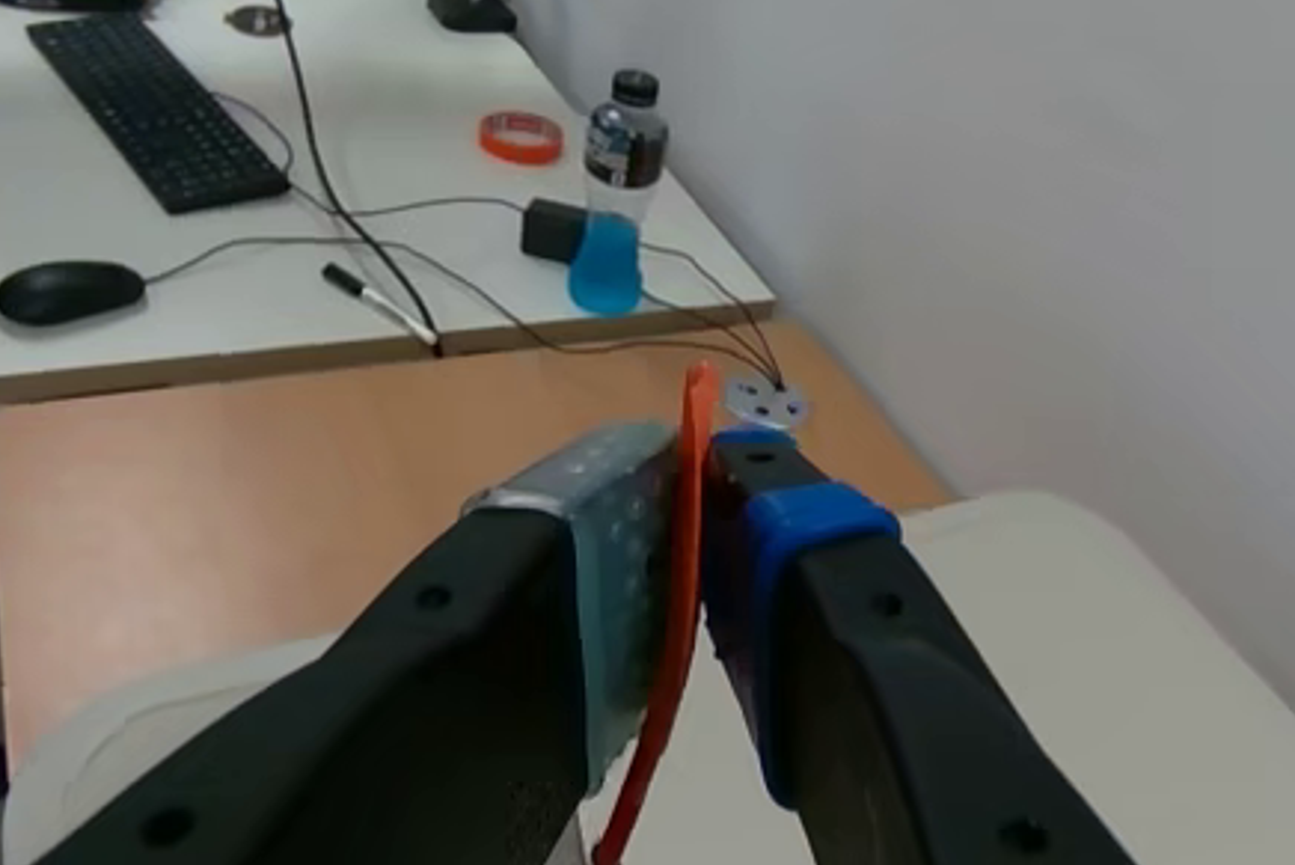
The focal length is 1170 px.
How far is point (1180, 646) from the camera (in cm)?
61.1
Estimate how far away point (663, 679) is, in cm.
12.4
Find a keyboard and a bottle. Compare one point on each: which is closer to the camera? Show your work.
Keyboard: pixel (200, 164), depth ≈ 107.7 cm
Bottle: pixel (628, 138), depth ≈ 97.3 cm
Depths: 97.3 < 107.7
Answer: bottle
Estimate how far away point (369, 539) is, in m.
0.82
